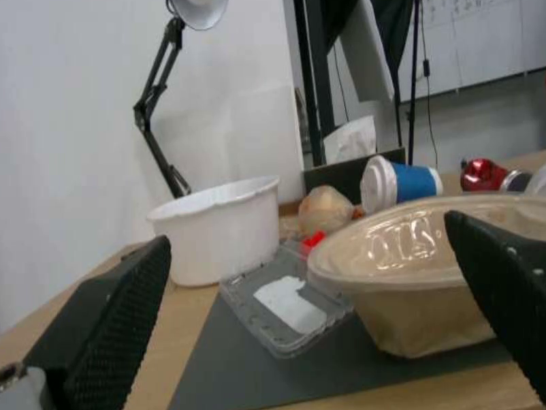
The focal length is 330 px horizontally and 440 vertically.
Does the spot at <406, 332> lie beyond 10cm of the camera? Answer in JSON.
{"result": true}
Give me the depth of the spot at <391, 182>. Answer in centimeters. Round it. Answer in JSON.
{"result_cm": 53}
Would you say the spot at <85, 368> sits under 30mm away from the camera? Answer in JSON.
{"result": false}
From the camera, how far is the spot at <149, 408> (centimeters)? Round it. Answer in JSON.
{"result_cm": 30}
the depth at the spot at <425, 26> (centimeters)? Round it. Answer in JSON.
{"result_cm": 247}
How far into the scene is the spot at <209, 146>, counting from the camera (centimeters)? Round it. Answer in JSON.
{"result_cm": 85}
